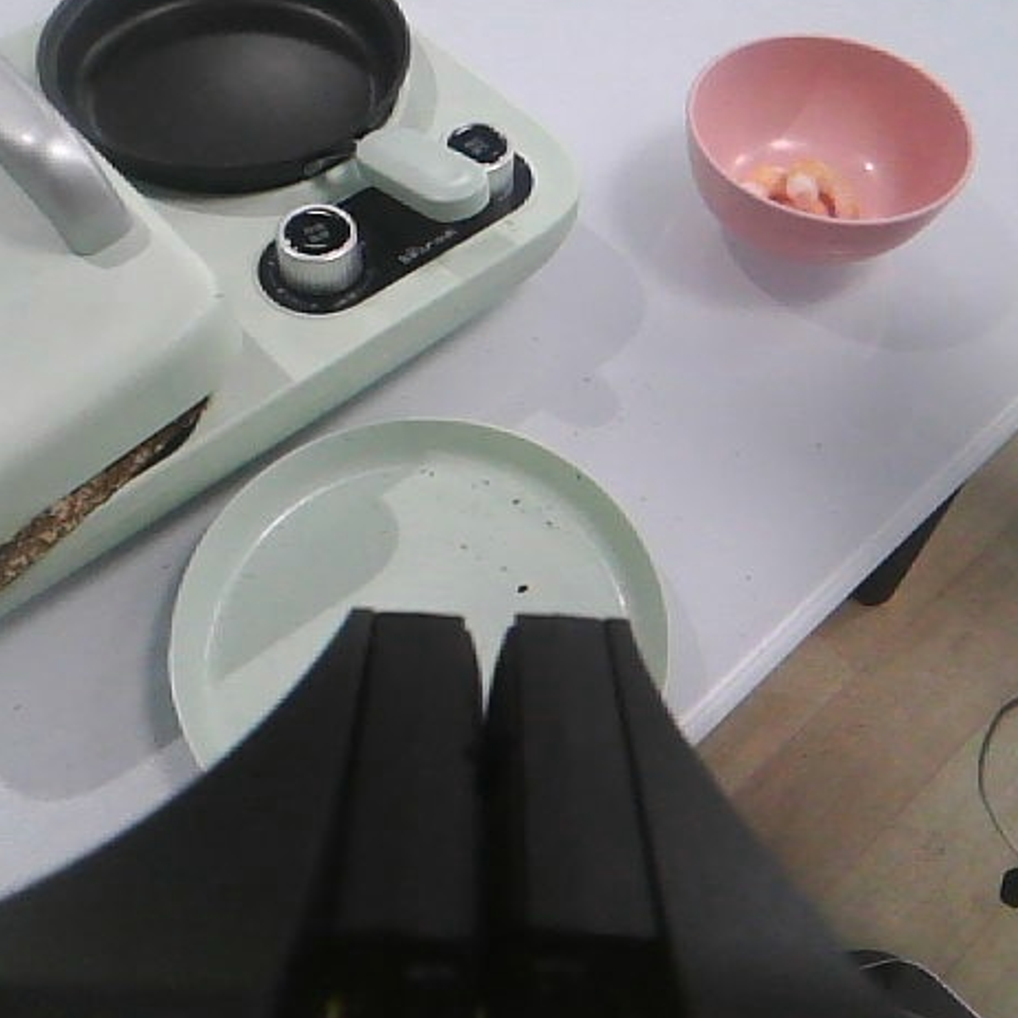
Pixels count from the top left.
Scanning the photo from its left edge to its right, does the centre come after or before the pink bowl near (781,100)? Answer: before
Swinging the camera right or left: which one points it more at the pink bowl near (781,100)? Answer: right
